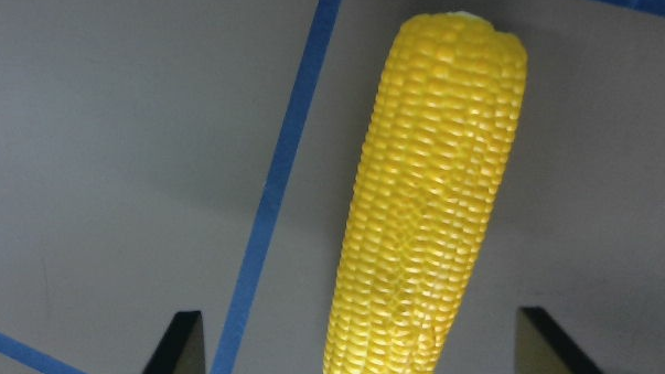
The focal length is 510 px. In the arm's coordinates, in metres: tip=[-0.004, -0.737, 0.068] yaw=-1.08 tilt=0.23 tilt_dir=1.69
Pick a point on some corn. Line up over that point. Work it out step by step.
Corn: at (440, 135)
Where the gripper would land: (363, 298)
Error right in the image ≈ 0.027 m
Error up in the image ≈ 0.058 m
Image right, in the arm's axes = (cos(yaw), sin(yaw)) = (cos(-1.08), sin(-1.08)) = (0.471, -0.882)
Image up, in the arm's axes = (-sin(yaw), cos(yaw)) = (0.882, 0.471)
Move = error right × image right + error up × image up = 0.027 × (0.471, -0.882) + 0.058 × (0.882, 0.471) = (0.064, 0.004) m
New position = tip + move = (-0.004, -0.737) + (0.064, 0.004) = (0.060, -0.733) m
Distance to move = √(0.064² + 0.004²) = 0.064 m
Lined up before the move (within 0.02 m)? 0.064 ≥ 0.02, so no
